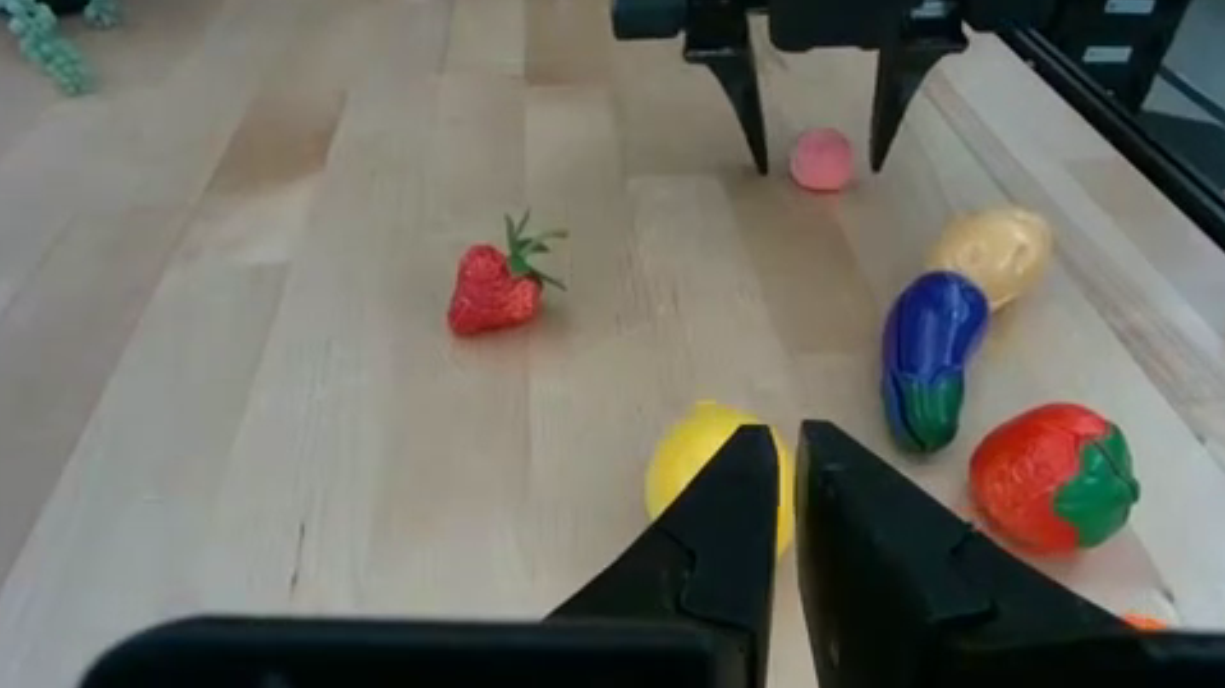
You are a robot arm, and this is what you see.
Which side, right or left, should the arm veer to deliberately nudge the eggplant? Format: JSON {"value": "right"}
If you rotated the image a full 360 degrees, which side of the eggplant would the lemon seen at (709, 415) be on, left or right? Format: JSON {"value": "left"}
